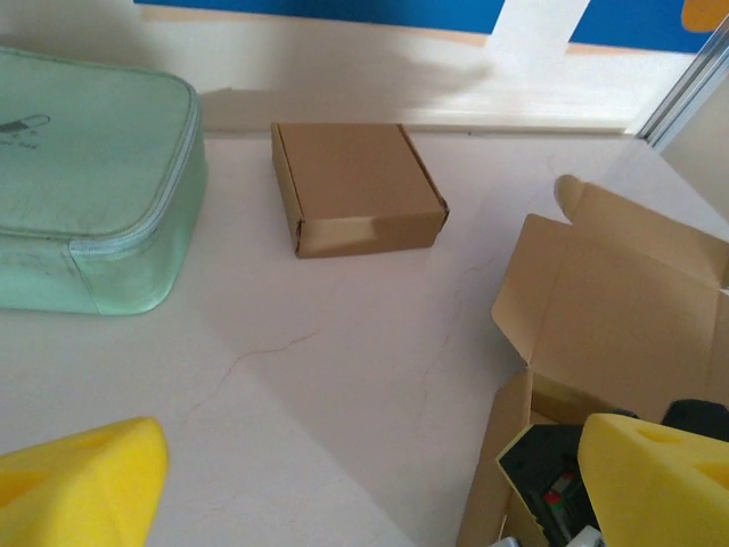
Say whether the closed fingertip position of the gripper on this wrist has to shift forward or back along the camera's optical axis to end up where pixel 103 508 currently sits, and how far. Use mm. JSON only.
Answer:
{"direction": "back", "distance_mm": 20}

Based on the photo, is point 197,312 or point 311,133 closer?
point 197,312

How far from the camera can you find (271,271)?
428mm

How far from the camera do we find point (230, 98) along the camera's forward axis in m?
0.544

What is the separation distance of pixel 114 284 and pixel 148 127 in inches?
5.72

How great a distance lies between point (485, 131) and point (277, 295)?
0.463 metres

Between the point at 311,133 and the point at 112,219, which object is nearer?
the point at 112,219

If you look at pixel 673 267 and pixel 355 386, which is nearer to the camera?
pixel 355 386

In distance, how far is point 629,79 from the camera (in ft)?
2.292

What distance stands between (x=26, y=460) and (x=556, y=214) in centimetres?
59.5

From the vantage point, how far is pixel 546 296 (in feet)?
1.245

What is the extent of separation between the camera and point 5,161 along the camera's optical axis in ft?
1.076

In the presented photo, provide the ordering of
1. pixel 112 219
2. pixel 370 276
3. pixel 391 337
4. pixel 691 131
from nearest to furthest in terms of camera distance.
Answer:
pixel 112 219 → pixel 391 337 → pixel 370 276 → pixel 691 131

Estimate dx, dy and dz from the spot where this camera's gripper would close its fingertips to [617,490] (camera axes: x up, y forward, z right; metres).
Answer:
(-0.005, -0.013, 0.044)

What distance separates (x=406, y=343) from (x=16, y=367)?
1.001 feet

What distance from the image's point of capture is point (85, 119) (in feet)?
1.246

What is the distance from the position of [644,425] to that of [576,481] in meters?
0.165

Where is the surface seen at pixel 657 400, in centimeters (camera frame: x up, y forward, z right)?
(-10.1, 35.0, 23.1)

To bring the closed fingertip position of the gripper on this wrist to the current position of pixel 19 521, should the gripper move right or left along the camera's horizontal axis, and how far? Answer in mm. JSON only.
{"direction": "left", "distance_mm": 47}

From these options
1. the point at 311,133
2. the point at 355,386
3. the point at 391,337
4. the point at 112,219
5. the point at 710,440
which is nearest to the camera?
the point at 710,440

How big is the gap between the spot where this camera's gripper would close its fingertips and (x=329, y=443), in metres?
0.263

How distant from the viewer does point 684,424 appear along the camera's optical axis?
150mm

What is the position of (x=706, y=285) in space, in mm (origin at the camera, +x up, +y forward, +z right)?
(-12, 409, 316)

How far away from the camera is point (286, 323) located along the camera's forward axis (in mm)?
396

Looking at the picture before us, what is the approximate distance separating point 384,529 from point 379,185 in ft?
1.005

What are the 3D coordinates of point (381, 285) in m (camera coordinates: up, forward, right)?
(-0.013, 0.444, 0.016)

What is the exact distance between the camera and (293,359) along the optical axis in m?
0.375
